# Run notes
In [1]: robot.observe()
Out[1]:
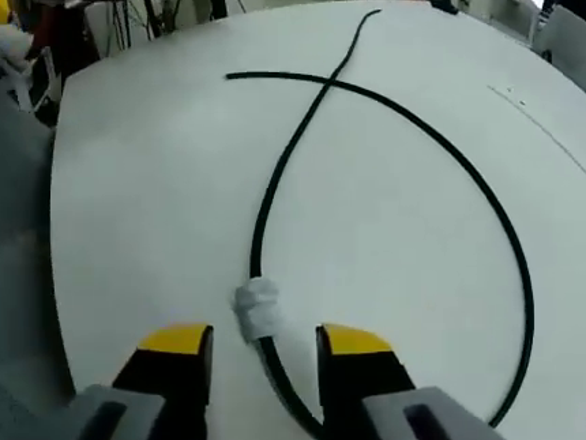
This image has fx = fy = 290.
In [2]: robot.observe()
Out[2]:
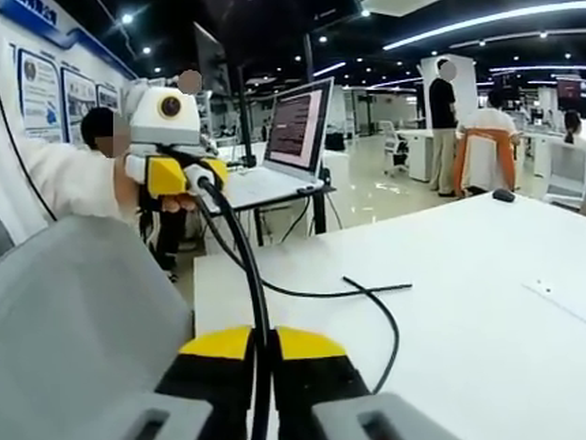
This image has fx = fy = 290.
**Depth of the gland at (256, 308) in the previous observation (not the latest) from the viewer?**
13.9 centimetres.

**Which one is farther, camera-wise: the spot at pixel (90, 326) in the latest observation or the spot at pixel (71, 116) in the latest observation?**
The spot at pixel (71, 116) in the latest observation.

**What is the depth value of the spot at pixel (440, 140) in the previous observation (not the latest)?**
23.9 centimetres.

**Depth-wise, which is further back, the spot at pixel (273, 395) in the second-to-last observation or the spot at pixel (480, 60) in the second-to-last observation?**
The spot at pixel (480, 60) in the second-to-last observation.

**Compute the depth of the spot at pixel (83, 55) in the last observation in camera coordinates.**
212.9 centimetres.

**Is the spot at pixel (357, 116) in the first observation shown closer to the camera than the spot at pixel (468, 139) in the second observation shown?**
Yes.

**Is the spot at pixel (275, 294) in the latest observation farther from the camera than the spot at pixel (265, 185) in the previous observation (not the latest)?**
Yes.

